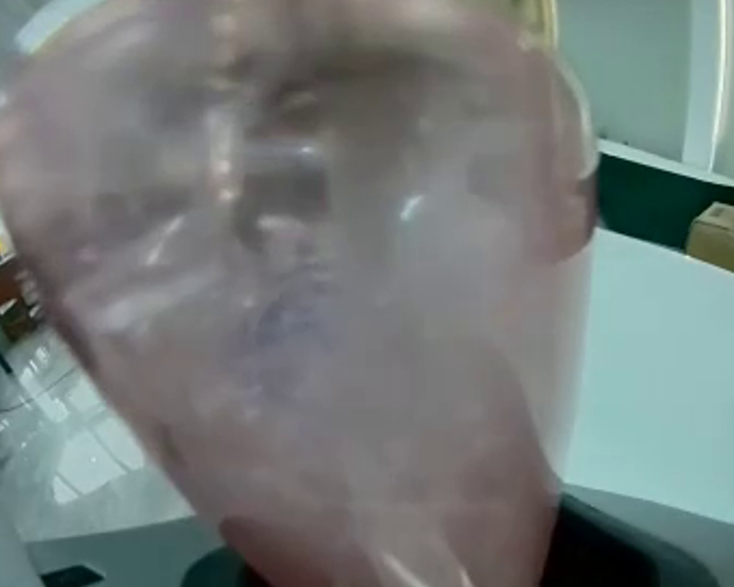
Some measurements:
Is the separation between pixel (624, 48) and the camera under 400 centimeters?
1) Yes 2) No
1
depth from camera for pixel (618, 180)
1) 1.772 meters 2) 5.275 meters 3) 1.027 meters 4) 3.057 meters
1
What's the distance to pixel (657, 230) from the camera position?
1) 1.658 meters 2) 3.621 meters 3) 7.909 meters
1
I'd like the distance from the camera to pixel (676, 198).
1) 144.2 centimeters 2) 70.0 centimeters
1
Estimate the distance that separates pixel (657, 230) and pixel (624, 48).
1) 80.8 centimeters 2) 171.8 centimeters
2
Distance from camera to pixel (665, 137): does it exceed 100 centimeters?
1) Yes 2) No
1
